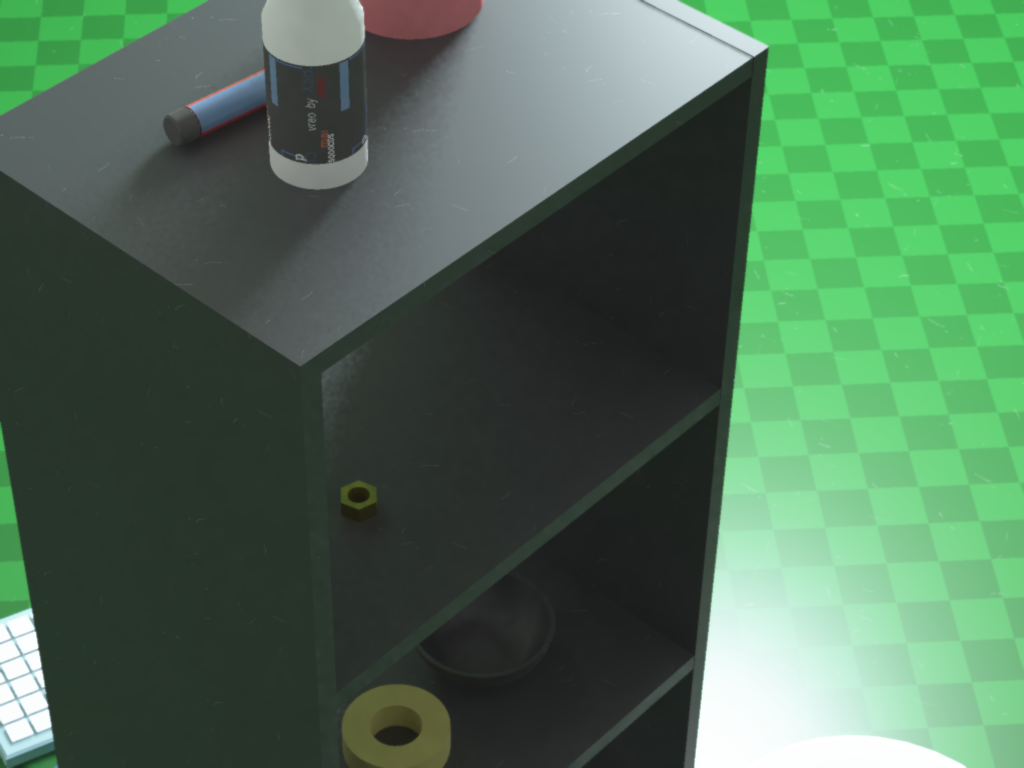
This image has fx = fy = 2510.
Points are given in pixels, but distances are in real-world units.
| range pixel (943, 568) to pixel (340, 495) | 0.8 meters. |
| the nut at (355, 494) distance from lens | 1.4 meters. |
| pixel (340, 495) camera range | 1.4 meters. |
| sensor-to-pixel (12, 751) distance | 1.8 meters. |
